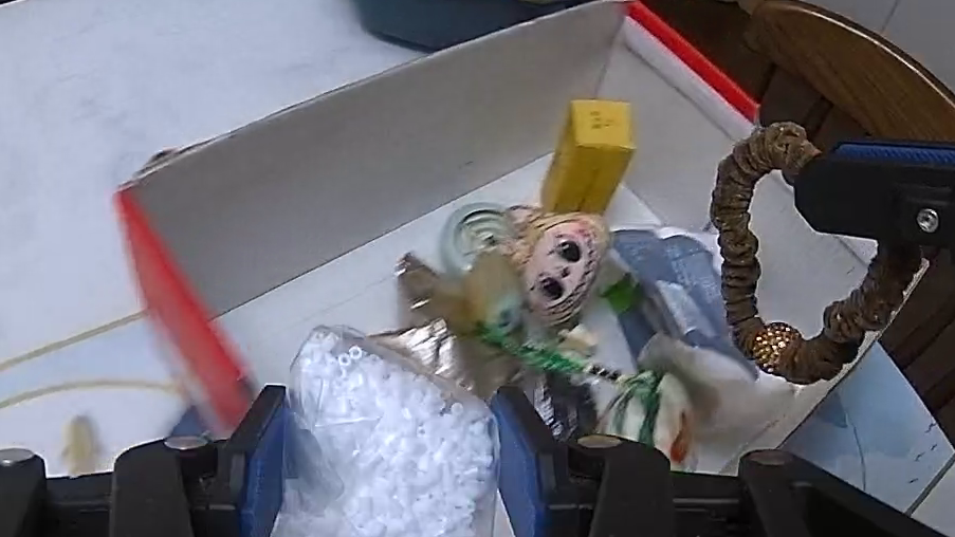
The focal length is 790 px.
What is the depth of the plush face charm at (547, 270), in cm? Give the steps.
Physical size ≈ 3.8 cm
Edges: (517, 268), (598, 274)
Size in pixels = sqrt((598 - 517)^2 + (274 - 268)^2) = 81 px
Distance = focal length * physical size / size in pixels = 790 * 3.8 / 81 = 37.1 cm
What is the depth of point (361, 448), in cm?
14.1
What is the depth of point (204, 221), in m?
0.32
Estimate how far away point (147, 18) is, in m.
0.53
